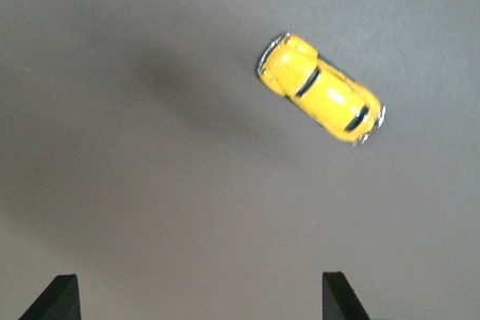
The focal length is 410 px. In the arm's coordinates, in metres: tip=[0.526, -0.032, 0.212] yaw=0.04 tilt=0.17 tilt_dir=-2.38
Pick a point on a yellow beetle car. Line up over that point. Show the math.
Yellow beetle car: at (292, 68)
Spot straight below the gripper: (245, 142)
Offset right in the picture ≈ 0.039 m
Offset up in the picture ≈ 0.069 m
Picture right, in the arm's axes = (cos(yaw), sin(yaw)) = (cos(0.04), sin(0.04)) = (0.999, 0.040)
Picture up, in the arm's axes = (-sin(yaw), cos(yaw)) = (-0.040, 0.999)
Move = offset right × picture right + offset up × picture up = 0.039 × (0.999, 0.040) + 0.069 × (-0.040, 0.999) = (0.036, 0.070) m
Goal = tip + move = (0.526, -0.032) + (0.036, 0.070) = (0.562, 0.038) m
Length of the move = √(0.036² + 0.070²) = 0.079 m
Lined up before moving (within 0.02 m)? 0.079 ≥ 0.02, so no
